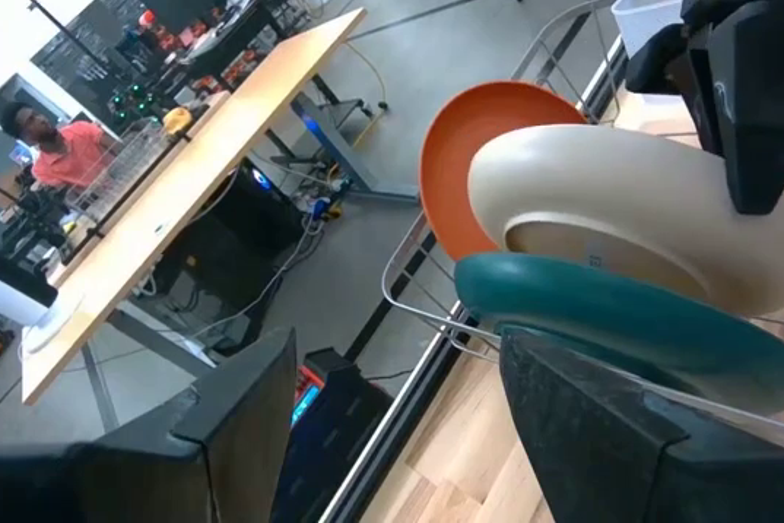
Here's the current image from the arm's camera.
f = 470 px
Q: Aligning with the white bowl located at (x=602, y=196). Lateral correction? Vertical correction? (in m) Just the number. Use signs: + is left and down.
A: (-0.102, -0.011)
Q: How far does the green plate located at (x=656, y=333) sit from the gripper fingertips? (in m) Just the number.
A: 0.159
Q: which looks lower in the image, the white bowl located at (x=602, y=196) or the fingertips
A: The fingertips.
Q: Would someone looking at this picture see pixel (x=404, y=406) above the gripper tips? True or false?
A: False.
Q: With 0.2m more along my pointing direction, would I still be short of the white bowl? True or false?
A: False.
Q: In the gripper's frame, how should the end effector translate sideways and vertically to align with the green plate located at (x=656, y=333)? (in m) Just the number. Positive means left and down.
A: (-0.123, 0.045)
